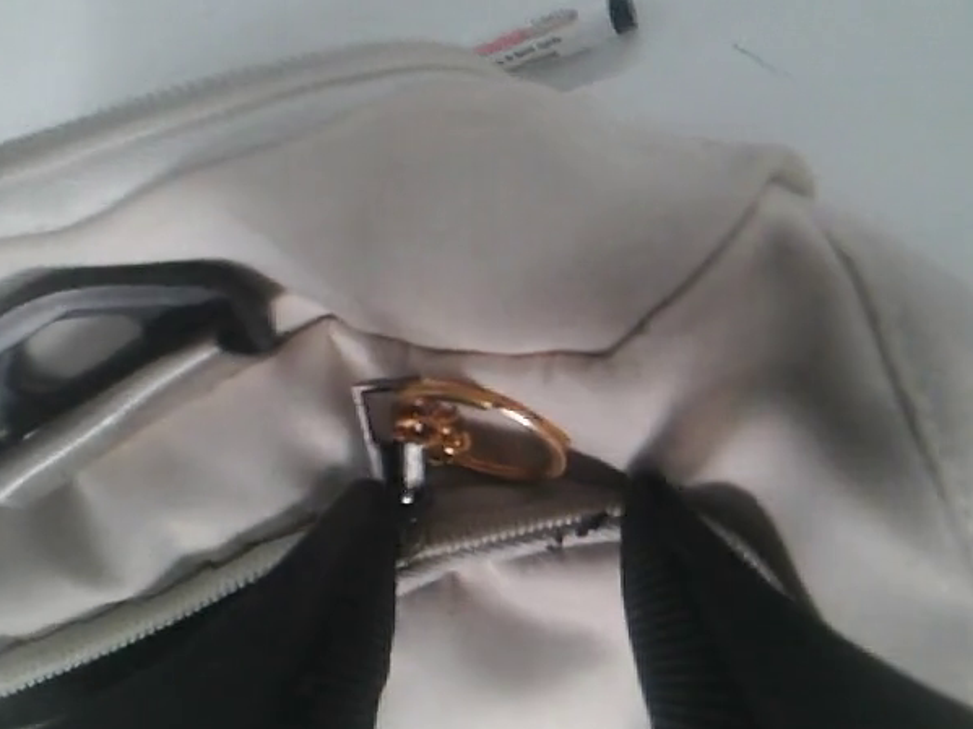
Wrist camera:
The fingertips would draw level with the marker seen at (564, 31) after a forward move of 18 centimeters.
The horizontal offset in the image from the tool tip to the marker seen at (564, 31) is 2 centimeters right.
In the gripper frame, the vertical correction needed to align with the marker seen at (564, 31) is 7 centimeters up.
